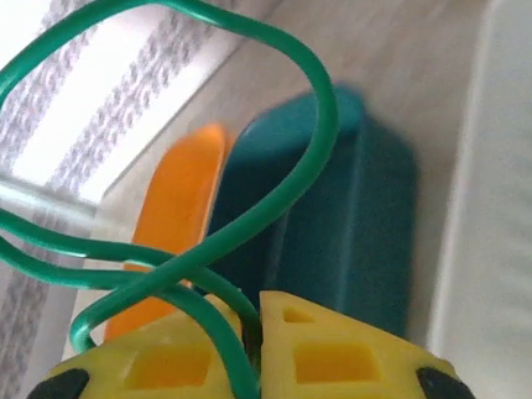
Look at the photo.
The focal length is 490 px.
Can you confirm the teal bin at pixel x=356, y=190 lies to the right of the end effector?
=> yes
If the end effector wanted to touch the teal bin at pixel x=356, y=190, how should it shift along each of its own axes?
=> 64 millimetres to the right; 74 millimetres down; 161 millimetres forward
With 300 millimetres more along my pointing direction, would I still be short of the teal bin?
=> no
